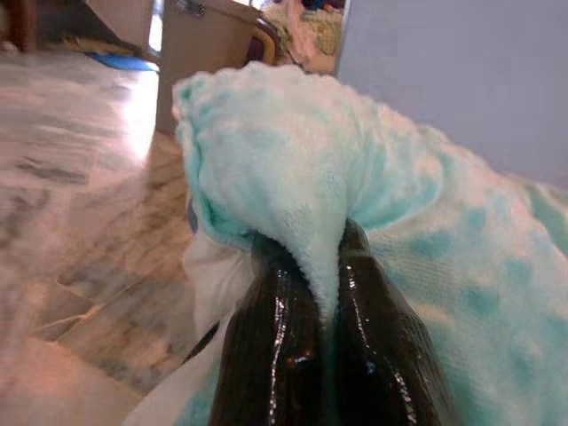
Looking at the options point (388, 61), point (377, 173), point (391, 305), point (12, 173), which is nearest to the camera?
point (391, 305)

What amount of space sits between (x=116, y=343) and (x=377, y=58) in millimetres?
590

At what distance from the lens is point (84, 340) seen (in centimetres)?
59.4

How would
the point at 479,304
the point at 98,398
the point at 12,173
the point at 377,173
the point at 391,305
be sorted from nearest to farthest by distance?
the point at 391,305 → the point at 479,304 → the point at 377,173 → the point at 98,398 → the point at 12,173

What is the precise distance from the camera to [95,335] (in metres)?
0.609

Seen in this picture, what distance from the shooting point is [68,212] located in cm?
86.6

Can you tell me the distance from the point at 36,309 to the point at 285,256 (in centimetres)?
71.9

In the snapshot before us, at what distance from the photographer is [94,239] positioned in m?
0.819

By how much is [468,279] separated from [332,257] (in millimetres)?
50

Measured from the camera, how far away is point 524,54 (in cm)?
34.2

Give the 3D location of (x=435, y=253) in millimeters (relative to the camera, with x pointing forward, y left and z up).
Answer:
(101, -42, -11)

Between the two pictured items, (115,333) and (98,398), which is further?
(115,333)

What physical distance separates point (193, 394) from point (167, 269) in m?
0.778

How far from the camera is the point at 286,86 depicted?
12.2cm

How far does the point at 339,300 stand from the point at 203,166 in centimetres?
5.5

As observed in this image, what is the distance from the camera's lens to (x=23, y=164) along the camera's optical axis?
0.972 m

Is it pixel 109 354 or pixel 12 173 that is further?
pixel 12 173

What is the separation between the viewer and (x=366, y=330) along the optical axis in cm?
6.0

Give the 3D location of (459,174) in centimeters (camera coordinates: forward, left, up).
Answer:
(12.7, -6.1, 1.4)

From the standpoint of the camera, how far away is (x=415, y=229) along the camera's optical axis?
0.347ft

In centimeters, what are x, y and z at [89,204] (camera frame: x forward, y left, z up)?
(91.0, 50.0, 2.3)

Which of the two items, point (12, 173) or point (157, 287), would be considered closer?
point (157, 287)

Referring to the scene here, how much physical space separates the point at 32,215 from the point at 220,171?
92.9 cm
